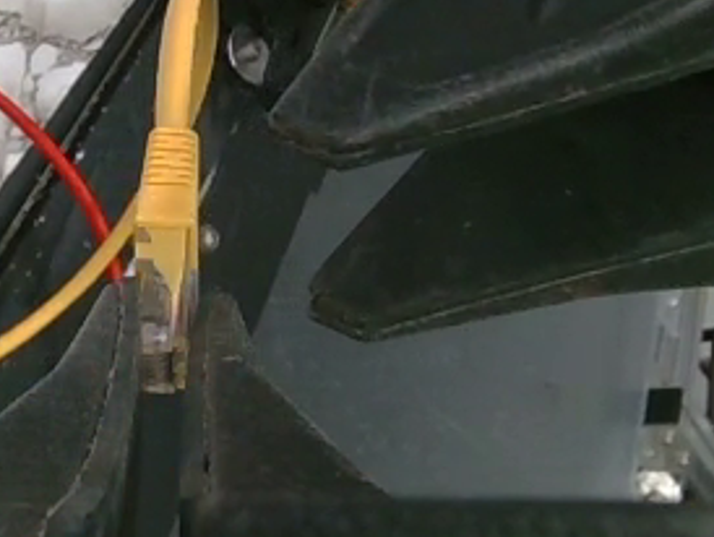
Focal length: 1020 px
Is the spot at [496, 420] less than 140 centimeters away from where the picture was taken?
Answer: Yes
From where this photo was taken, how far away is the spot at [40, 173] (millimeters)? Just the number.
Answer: 392
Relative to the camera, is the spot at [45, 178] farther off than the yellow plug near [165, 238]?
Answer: Yes
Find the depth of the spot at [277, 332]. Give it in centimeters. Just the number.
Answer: 49.0
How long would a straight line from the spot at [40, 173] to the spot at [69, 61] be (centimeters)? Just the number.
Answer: 5.2
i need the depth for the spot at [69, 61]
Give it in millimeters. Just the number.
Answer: 409
